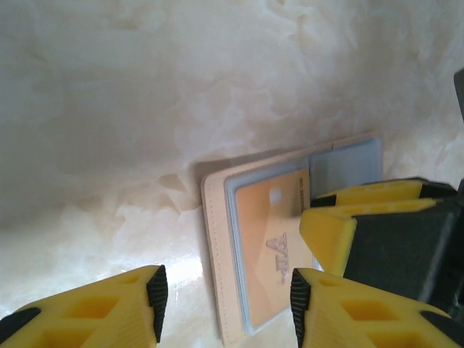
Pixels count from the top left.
For moving the orange-yellow card at 264,232 to the card holder at 341,163, state the direction in the image: up or down.
up
As pictured, are the gripper fingers to the right or the left of the card holder at 341,163?
left
For the card holder at 341,163, the stationary target, which direction must the orange-yellow card at 264,232 be moved horizontally in the image?
right
If the gripper travels 0.03 m the way it's pointing, do its fingertips stop short of the point level with the orange-yellow card at 264,232?
yes
